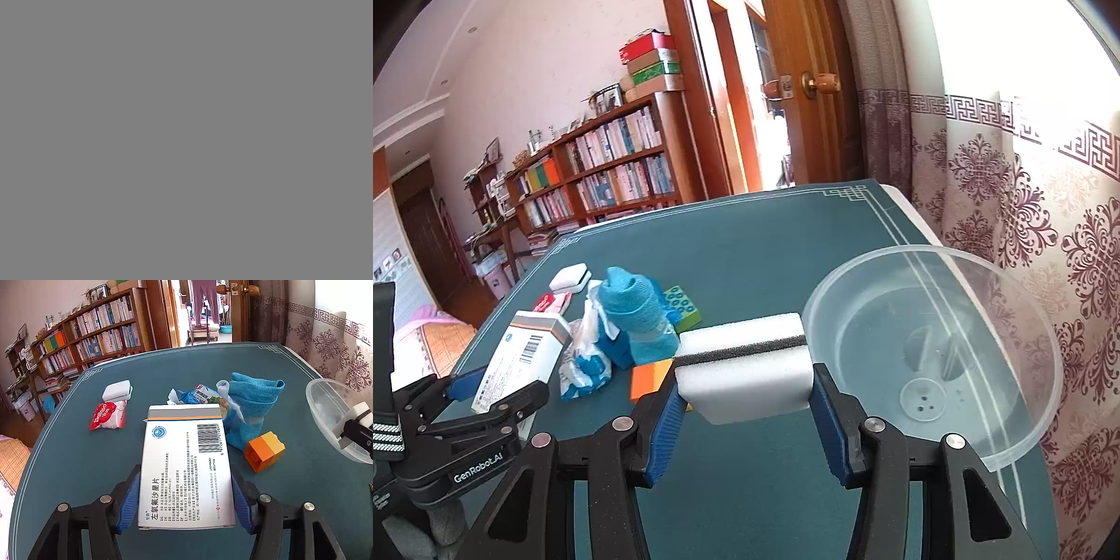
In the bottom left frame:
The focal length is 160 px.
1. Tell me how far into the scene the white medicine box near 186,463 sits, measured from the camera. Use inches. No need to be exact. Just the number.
4
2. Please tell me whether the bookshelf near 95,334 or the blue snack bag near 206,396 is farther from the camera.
bookshelf
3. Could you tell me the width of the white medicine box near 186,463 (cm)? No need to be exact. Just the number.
6
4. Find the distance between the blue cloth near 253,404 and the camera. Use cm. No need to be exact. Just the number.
15
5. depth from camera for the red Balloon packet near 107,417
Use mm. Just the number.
255
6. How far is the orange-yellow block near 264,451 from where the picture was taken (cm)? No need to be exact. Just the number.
17
